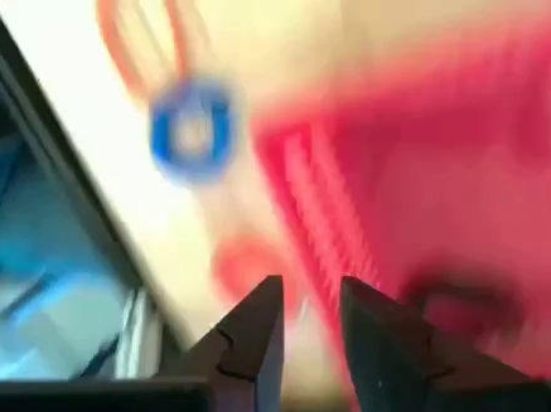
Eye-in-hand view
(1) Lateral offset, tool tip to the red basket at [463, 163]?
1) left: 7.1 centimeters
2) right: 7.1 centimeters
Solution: 2) right: 7.1 centimeters
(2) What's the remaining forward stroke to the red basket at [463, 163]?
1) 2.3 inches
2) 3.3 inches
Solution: 2) 3.3 inches
